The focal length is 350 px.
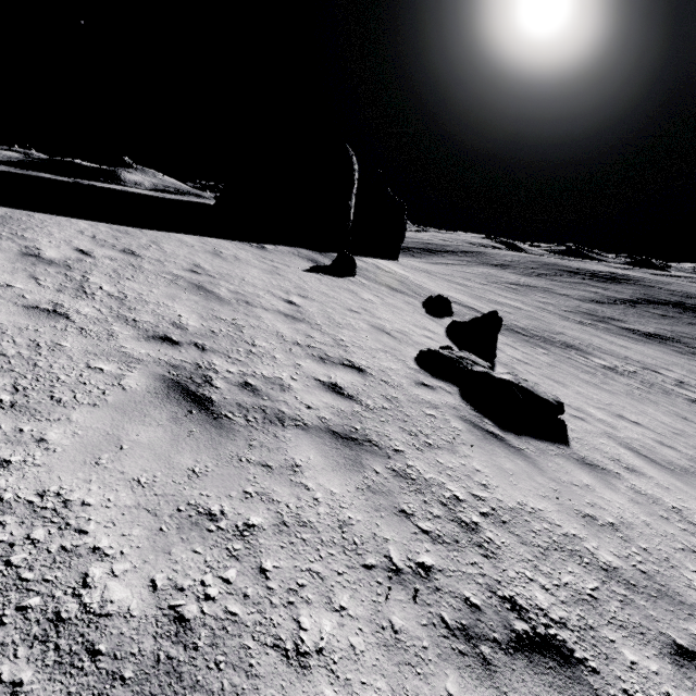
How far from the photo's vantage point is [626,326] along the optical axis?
98.0 ft

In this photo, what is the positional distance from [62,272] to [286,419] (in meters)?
4.71

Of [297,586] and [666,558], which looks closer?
[297,586]

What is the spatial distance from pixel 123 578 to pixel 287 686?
3.39 feet

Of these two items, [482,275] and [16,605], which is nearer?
[16,605]

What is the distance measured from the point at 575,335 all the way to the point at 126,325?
993 inches

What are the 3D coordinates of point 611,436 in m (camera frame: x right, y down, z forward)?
(5.62, 1.89, 7.42)

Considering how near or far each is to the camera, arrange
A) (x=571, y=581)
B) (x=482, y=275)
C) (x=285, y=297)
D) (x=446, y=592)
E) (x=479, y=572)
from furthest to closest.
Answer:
(x=482, y=275) → (x=285, y=297) → (x=571, y=581) → (x=479, y=572) → (x=446, y=592)

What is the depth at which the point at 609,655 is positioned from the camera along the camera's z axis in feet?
8.04

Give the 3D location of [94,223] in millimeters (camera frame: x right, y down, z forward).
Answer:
(-6727, -3299, 9219)

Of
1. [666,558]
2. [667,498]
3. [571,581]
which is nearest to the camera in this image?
[571,581]

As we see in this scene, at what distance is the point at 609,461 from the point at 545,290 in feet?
133

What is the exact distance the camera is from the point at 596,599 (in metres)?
2.89

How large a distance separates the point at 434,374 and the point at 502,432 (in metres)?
1.84

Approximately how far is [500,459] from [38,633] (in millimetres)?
4563

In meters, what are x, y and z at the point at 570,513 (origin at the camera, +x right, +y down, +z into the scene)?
(2.53, 1.88, 3.95)

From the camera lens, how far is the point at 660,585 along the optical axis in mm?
3330

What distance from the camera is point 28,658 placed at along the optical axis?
151 centimetres

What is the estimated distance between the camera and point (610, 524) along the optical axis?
404 centimetres

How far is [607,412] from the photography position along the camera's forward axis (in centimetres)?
912

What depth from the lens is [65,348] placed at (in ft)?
12.1

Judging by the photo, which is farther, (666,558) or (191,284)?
(191,284)

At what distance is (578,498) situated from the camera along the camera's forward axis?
4.34m
